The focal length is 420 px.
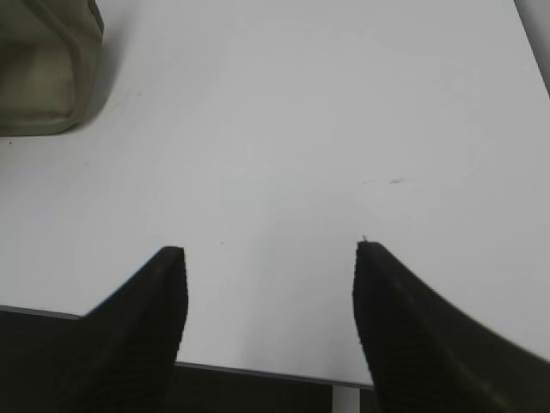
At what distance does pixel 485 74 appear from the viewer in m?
0.434

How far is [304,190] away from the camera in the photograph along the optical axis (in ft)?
1.189

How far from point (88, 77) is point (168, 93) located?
0.074 m

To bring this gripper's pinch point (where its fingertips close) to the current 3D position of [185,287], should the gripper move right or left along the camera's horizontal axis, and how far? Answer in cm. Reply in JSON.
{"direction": "left", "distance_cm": 2.4}

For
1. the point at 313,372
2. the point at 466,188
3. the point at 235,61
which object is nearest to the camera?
the point at 313,372

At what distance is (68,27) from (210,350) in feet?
0.967

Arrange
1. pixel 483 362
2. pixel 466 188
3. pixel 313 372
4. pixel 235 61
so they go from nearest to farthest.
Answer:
1. pixel 483 362
2. pixel 313 372
3. pixel 466 188
4. pixel 235 61

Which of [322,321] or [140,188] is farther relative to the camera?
[140,188]

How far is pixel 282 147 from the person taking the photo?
391mm

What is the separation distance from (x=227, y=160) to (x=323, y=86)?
0.132 metres

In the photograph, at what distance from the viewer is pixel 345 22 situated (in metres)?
0.490

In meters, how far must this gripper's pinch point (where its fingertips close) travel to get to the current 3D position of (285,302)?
0.195

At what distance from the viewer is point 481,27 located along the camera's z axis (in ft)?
1.564

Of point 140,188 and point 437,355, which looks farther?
point 140,188

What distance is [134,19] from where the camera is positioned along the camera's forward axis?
500 mm

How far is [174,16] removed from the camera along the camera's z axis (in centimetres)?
50.3

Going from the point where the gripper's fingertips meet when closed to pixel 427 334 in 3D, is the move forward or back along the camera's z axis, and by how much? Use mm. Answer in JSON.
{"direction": "back", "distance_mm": 46}

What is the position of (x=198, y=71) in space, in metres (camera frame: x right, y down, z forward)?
(-0.083, -0.127, 0.452)

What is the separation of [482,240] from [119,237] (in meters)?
0.288

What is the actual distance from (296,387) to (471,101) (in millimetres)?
309

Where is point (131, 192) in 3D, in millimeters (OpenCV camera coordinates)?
(-128, 1, 370)

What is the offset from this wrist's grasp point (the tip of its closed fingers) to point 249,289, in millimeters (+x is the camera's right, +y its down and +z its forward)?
(-19, 48, 194)

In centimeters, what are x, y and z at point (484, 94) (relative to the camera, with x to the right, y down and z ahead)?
(20.4, -9.5, 41.8)

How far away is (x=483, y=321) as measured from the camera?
0.957ft

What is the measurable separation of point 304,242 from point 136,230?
13.9 cm

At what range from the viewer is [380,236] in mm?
333
